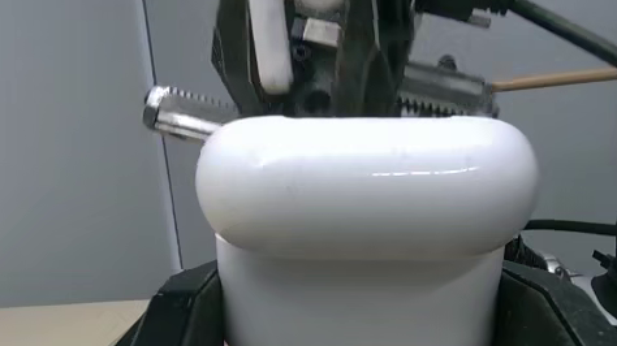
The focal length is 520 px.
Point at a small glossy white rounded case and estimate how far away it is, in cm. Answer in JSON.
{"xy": [363, 229], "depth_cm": 7.2}
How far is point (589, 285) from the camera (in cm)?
32.8
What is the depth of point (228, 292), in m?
0.090
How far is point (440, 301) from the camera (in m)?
0.084
